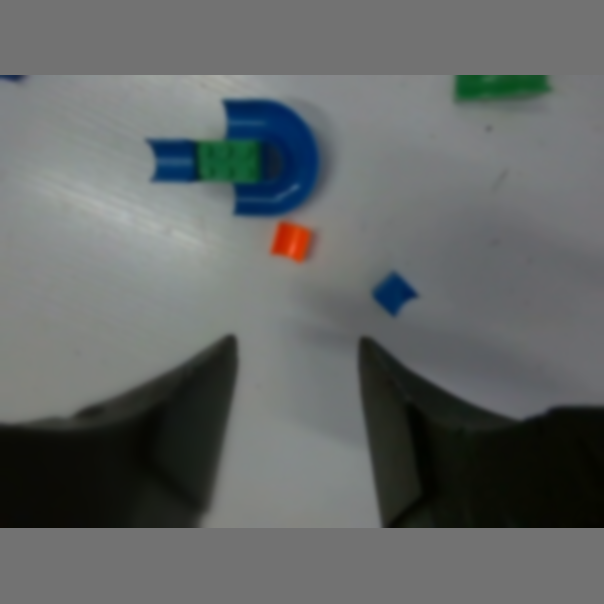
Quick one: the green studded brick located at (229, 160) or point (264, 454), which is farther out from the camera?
Point (264, 454)
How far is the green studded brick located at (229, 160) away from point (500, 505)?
14.0cm
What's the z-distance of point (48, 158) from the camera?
17.7cm
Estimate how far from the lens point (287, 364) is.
20.7cm
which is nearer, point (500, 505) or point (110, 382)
Point (500, 505)
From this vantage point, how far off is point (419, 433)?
6.3cm
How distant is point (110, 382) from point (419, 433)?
20.9cm
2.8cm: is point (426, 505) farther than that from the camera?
Yes
